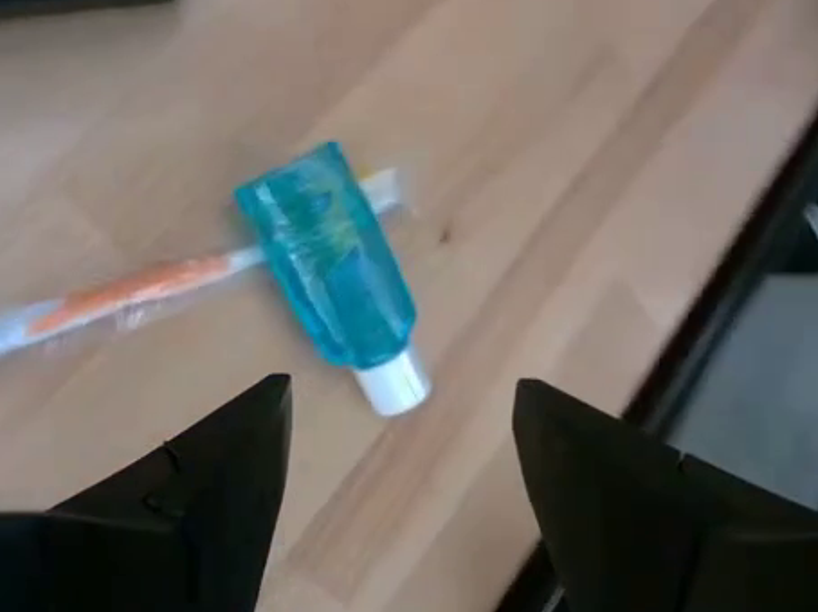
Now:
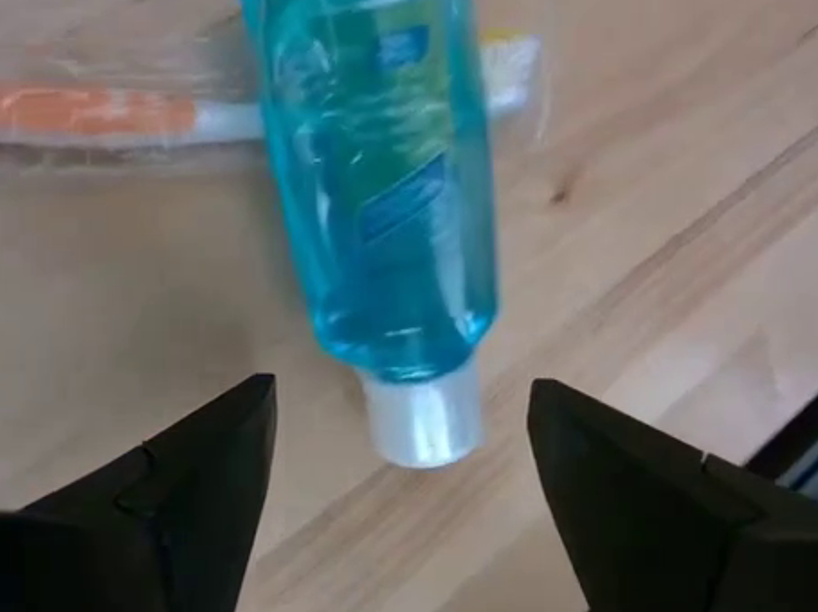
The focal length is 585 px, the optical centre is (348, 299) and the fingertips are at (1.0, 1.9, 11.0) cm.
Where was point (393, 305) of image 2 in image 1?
[356, 327]
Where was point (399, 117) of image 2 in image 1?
[327, 237]
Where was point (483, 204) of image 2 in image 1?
[388, 261]
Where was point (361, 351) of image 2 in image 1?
[348, 357]
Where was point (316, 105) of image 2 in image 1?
[289, 239]
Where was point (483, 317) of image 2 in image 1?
[408, 319]
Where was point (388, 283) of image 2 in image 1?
[349, 316]
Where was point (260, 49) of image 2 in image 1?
[252, 220]
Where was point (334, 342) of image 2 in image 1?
[333, 357]
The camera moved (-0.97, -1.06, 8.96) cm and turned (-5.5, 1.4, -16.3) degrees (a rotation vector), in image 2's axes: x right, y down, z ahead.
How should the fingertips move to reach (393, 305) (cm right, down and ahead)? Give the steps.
In image 1: (356, 327)
Lens distortion: small
Without the rotation = (356, 327) rotated by (5.5, -1.4, 16.3) degrees = (342, 271)
Parallax in x = 342 - 393 = -51 px
Pixels from centre = 342 - 348 = -6 px
Depth = (focal length · move right - pixels from centre · move ahead) / parallax = (585 · (-0.97) - (-6) · 8.96) / (-51) = (-567.45 - (-53.76)) / (-51) = -513.69 / (-51) = 10.1 cm
Right of the camera = (x - centre x) · depth / focal length = (393 - 348) · 10.1 / 585 = 0.8 cm
Down from the camera = (y - centre y) · depth / focal length = (305 - 299) · 10.1 / 585 = 0.1 cm
Offset = (right, down, depth) - fingertips = (0.8, 0.1, 10.1) - (1.0, 1.9, 11.0) = (-0.2, -1.8, -0.9) cm
Would closing now pinch that exact spot? no
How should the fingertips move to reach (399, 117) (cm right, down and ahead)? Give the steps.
In image 1: (327, 237)
Lens distortion: small
Without the rotation = (327, 237) rotated by (5.5, -1.4, 16.3) degrees = (339, 175)
Parallax in x = 339 - 399 = -60 px
Pixels from centre = 339 - 348 = -9 px
Depth = (focal length · move right - pixels from centre · move ahead) / parallax = (585 · (-0.97) - (-9) · 8.96) / (-60) = (-567.45 - (-80.64)) / (-60) = -486.81 / (-60) = 8.1 cm
Right of the camera = (x - centre x) · depth / focal length = (399 - 348) · 8.1 / 585 = 0.7 cm
Down from the camera = (y - centre y) · depth / focal length = (117 - 299) · 8.1 / 585 = -2.5 cm
Offset = (right, down, depth) - fingertips = (0.7, -2.5, 8.1) - (1.0, 1.9, 11.0) = (-0.3, -4.4, -2.9) cm
Would closing now pinch that exact spot? no
